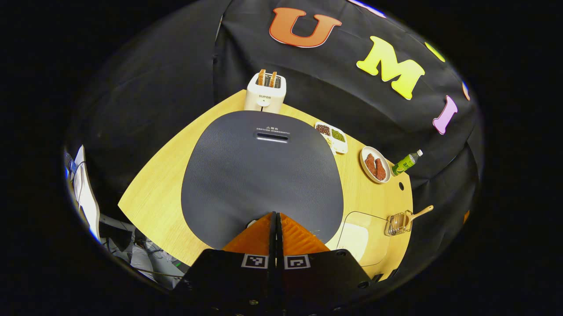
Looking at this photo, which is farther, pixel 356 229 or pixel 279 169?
pixel 356 229

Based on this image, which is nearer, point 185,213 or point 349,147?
point 185,213

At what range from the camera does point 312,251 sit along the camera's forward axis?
0.244 ft

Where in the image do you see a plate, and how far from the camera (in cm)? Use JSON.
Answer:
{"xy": [375, 164], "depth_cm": 54.1}

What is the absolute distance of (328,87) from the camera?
1.877ft

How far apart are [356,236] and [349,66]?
0.78 m

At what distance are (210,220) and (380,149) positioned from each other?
97.0cm

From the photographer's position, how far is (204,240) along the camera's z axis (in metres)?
0.10

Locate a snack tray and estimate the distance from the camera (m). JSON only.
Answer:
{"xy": [333, 138], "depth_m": 0.547}

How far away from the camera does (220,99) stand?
2.481 ft

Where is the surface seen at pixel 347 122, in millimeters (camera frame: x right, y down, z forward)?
(370, -235, 693)

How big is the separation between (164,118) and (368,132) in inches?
46.13

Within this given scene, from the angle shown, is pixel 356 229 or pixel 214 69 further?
pixel 214 69

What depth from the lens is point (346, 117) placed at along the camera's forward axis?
26.39 inches

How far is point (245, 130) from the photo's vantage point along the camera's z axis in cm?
16.9

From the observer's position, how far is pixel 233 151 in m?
0.15

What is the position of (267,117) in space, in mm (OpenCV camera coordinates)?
(-19, -67, 188)

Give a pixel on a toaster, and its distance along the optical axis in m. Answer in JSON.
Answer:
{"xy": [265, 91], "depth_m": 0.343}

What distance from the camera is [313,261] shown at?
58mm

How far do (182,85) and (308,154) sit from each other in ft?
2.54

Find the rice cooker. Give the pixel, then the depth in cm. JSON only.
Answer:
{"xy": [262, 175], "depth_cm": 14.9}
